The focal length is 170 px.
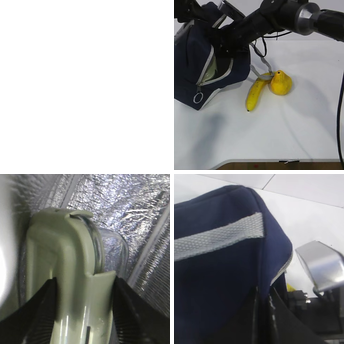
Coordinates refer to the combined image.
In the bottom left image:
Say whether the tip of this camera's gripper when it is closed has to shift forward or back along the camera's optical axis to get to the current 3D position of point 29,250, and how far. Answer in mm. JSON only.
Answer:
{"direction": "forward", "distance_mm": 26}

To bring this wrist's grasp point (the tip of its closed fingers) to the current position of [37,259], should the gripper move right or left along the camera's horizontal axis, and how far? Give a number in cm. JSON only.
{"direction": "left", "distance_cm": 3.7}

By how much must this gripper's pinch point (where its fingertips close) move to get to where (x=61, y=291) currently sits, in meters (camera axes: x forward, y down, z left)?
(-0.011, 0.000, 0.014)

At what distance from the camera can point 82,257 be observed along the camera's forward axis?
0.100 metres

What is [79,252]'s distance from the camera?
0.101m

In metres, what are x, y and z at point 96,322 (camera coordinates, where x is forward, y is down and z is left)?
(0.109, 0.039, -0.007)

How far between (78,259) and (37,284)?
0.059 m

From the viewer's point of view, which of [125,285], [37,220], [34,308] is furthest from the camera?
[37,220]

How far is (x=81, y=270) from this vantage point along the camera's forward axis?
0.101 m

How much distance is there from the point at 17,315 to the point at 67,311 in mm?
41

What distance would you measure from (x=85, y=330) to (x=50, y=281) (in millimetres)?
37

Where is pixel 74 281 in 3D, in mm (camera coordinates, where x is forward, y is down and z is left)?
(107, 14, 6)

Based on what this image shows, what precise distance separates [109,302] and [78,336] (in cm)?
2.8

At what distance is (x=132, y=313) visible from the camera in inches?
3.04

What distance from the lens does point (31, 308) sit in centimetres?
8.1

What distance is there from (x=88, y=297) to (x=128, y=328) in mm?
29

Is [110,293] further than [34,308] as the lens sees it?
Yes

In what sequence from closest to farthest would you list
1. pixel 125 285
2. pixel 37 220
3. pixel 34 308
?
pixel 34 308
pixel 125 285
pixel 37 220

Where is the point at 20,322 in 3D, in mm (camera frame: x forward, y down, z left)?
(70, 25, 26)

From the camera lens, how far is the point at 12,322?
71 mm

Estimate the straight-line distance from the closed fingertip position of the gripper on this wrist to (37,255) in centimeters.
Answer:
4.8

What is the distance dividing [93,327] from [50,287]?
3.7 centimetres

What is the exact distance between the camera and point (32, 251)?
14.6 cm

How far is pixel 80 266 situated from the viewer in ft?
0.334

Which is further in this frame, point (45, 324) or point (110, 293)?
point (110, 293)

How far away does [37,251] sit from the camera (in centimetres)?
14.0

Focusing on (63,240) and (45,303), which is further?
(63,240)
